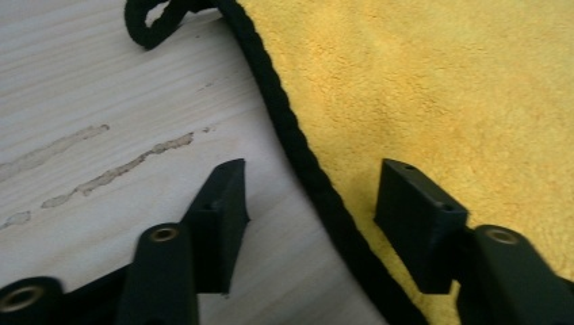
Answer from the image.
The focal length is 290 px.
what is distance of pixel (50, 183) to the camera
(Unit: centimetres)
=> approx. 11.4 centimetres
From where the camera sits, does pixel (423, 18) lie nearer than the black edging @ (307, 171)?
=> no
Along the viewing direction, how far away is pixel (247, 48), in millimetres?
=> approx. 142 millimetres
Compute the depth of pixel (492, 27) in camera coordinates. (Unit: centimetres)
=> approx. 15.7 centimetres
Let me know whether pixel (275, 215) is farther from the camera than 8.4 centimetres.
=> yes
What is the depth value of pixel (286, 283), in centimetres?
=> approx. 9.9 centimetres
